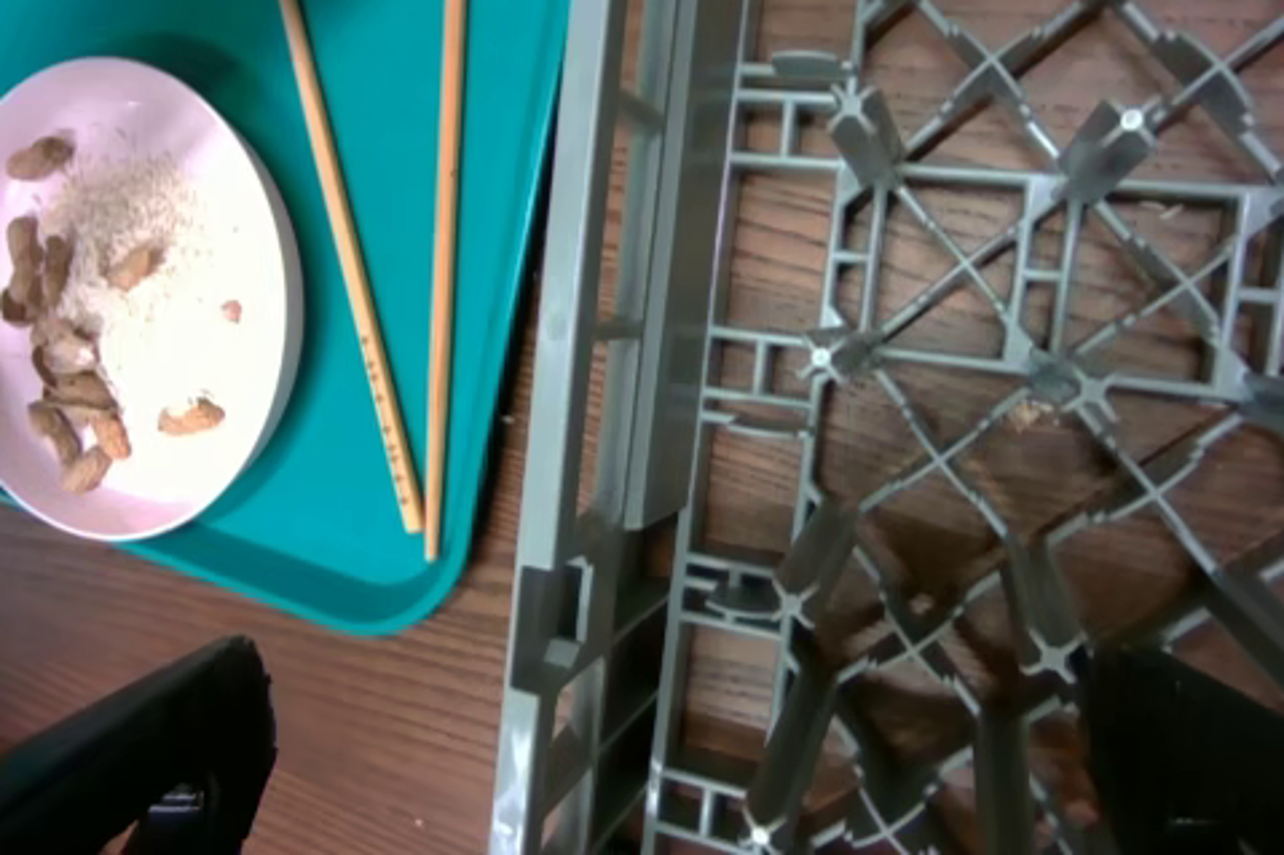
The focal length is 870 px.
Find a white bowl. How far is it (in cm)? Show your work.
Location: (105, 100)
Opposite edges: (116, 60), (116, 540)
Size in the image = 540 - 60 = 480 px
Physical size ≈ 18.7 cm
Depth = focal length × physical size / size in the image = 870 × 18.7 / 480 = 33.9 cm
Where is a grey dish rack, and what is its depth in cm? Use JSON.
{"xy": [652, 371], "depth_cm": 22.7}
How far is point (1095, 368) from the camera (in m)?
0.24
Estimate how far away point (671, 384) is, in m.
0.24
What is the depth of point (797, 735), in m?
0.22
